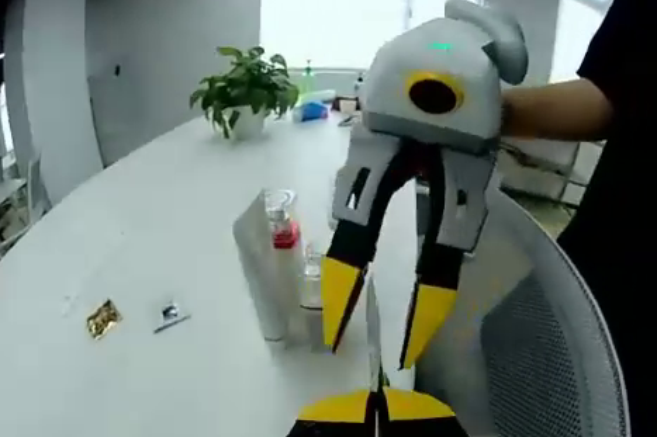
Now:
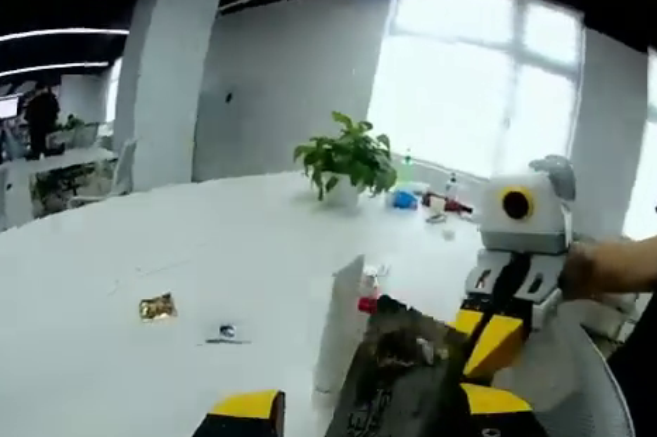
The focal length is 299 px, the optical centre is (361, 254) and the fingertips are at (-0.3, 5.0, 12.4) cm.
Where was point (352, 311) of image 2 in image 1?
[270, 251]
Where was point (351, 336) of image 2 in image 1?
[277, 278]
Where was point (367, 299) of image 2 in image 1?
[283, 235]
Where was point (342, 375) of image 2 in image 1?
[287, 320]
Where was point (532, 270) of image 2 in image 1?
[449, 181]
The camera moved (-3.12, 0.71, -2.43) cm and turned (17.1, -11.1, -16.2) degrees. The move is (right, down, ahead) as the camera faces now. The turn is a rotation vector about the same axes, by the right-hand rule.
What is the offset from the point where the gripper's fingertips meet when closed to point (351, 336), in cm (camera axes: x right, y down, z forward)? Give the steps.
Same point in image 1: (277, 278)
Lens distortion: small
Without the rotation = (277, 278) rotated by (-17.1, 11.1, 16.2) degrees = (317, 352)
Parallax in x = 317 - 351 = -34 px
Pixels from centre = 317 - 361 = -44 px
Depth = (focal length * move right - pixels from centre * move ahead) / parallax = (299 * (-3.12) - (-44) * (-2.43)) / (-34) = (-932.88 - 106.92) / (-34) = -1039.8 / (-34) = 30.6 cm
Right of the camera: about -1.1 cm
Down from the camera: about 8.6 cm
From the fingertips = (right, down, depth) - fingertips = (-1.1, 8.6, 30.6) - (-0.3, 5.0, 12.4) = (-0.8, 3.6, 18.2) cm
Between the fingers? no
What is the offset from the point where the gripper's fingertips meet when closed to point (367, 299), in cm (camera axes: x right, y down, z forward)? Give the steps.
Same point in image 1: (283, 235)
Lens distortion: too large to triangulate
Estimated depth: about 31.5 cm
Right of the camera = (x - centre x) * depth / focal length = (367 - 361) * 31.5 / 299 = 0.6 cm
Down from the camera = (y - centre y) * depth / focal length = (299 - 254) * 31.5 / 299 = 4.7 cm
From the fingertips = (right, down, depth) - fingertips = (0.6, 4.7, 31.5) - (-0.3, 5.0, 12.4) = (0.9, -0.3, 19.1) cm
Between the fingers? no
